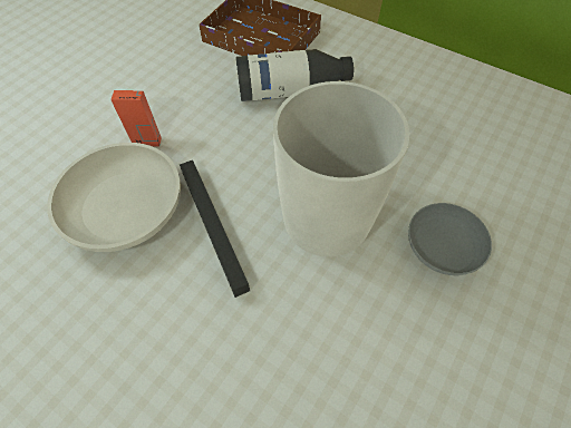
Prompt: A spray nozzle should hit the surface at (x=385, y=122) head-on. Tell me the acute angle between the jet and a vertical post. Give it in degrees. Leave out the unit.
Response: 89

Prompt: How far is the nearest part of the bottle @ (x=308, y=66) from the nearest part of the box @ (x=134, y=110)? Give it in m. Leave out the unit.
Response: 0.108

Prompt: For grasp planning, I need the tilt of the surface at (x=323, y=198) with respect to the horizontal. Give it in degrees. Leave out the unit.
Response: 89

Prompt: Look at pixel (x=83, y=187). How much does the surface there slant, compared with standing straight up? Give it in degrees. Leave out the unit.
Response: 56

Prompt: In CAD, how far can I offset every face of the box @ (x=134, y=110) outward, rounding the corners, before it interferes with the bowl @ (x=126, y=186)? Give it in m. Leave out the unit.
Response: 0.023

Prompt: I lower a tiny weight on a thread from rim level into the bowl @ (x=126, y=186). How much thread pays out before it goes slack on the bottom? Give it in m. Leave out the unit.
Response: 0.026

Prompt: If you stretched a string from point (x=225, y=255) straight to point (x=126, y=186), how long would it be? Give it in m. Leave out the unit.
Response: 0.151

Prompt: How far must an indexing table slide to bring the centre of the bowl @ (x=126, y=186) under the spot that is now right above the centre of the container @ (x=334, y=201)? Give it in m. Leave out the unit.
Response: 0.222

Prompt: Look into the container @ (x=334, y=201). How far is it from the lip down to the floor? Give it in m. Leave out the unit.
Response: 0.136

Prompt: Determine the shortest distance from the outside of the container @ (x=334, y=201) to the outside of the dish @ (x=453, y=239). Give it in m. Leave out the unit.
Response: 0.034

